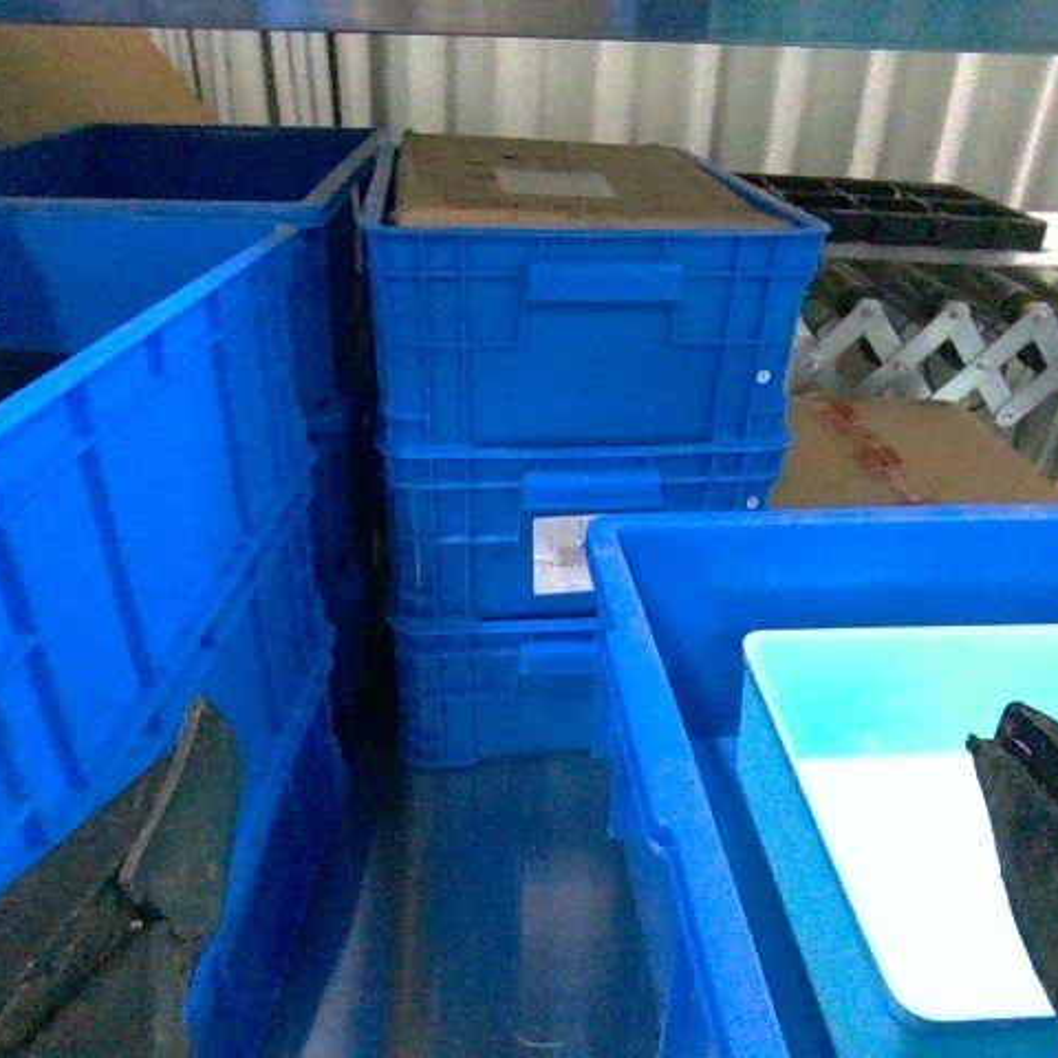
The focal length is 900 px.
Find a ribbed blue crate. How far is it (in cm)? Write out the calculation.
Pixel: (521, 336)
Endpoints: (374, 294), (796, 315)
Apparent span = √((796 - 374)² + (315 - 294)²) = 423 px
Physical span ≈ 29.5 cm
Depth = focal length × physical span / apparent span = 900 × 29.5 / 423 = 62.8 cm
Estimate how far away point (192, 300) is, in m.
0.42
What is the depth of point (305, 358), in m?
0.66
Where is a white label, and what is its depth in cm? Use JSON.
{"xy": [558, 538], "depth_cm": 69.2}
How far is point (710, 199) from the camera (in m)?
0.71
